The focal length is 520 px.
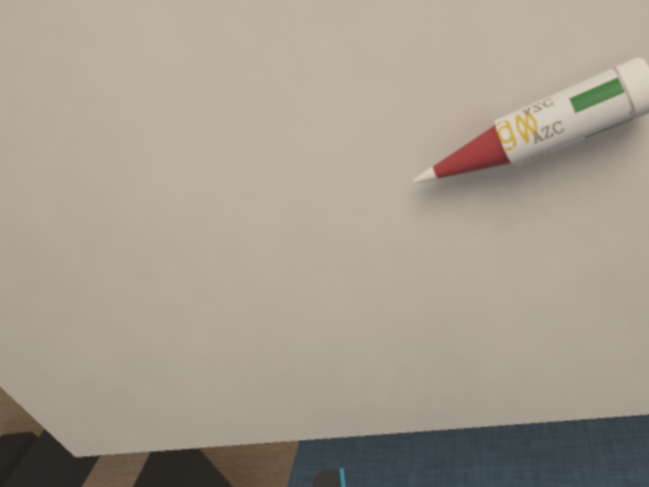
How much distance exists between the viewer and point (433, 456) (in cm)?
68.2

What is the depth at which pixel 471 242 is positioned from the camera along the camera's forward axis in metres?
0.232

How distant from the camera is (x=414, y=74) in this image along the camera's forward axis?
19.2 centimetres

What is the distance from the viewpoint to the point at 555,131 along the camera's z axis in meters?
0.176

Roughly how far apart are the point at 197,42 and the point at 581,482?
61.1 cm

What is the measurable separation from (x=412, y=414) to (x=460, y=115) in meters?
0.191

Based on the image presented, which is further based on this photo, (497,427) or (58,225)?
(497,427)

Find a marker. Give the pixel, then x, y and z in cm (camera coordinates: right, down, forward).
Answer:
(556,121), at (7.8, -4.1, 17.4)

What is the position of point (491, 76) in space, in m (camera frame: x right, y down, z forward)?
(0.061, -0.061, 0.187)

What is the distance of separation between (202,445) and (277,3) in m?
0.322

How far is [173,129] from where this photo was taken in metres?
0.228

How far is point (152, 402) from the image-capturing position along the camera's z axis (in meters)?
0.367

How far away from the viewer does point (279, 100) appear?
209 mm

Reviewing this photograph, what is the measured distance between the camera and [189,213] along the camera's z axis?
10.05 inches

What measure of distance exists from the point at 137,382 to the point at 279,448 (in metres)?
1.765

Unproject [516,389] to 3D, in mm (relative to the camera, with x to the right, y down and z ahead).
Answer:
(103, 78, 283)
